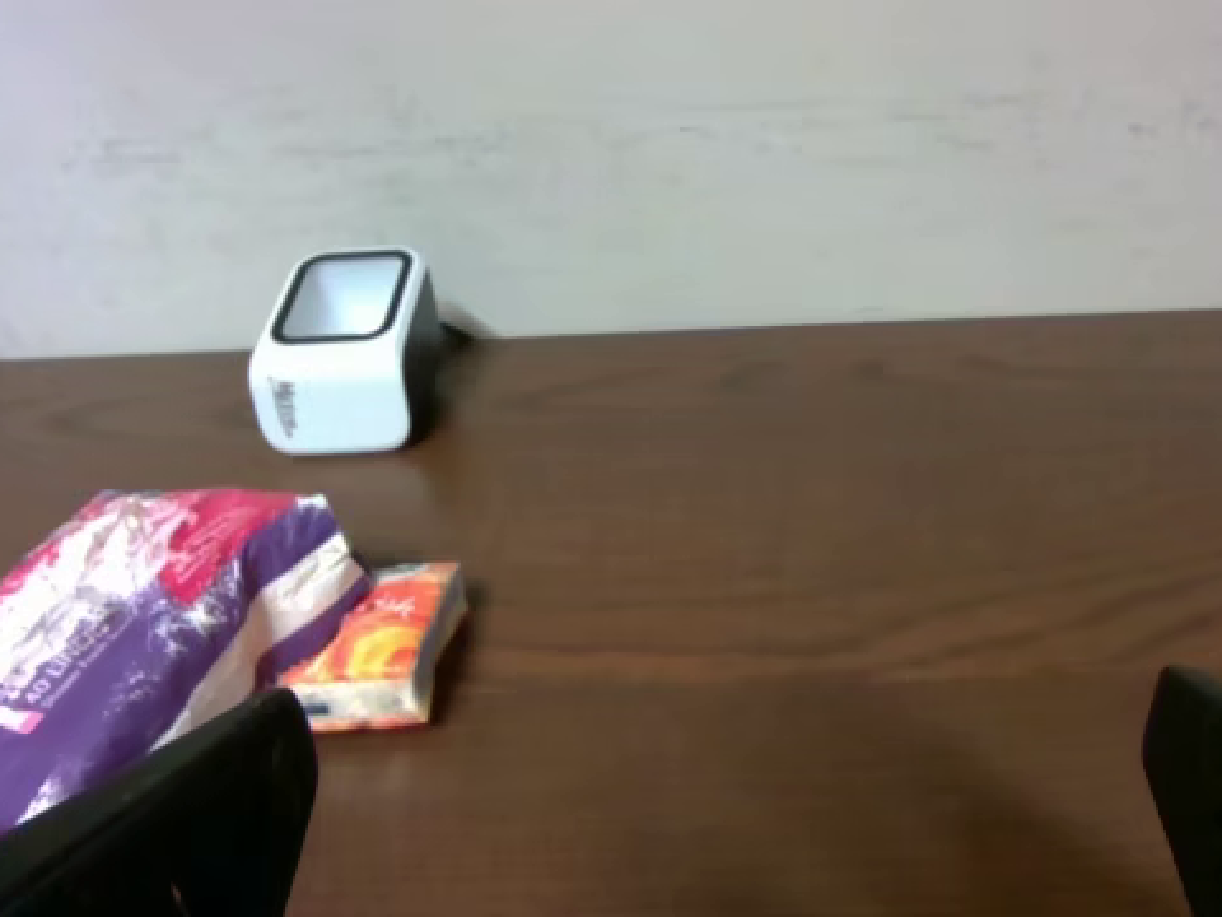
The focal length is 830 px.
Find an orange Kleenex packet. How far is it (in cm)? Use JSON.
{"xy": [360, 686], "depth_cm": 28.9}
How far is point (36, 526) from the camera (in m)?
0.434
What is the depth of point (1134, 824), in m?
0.259
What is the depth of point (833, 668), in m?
0.321
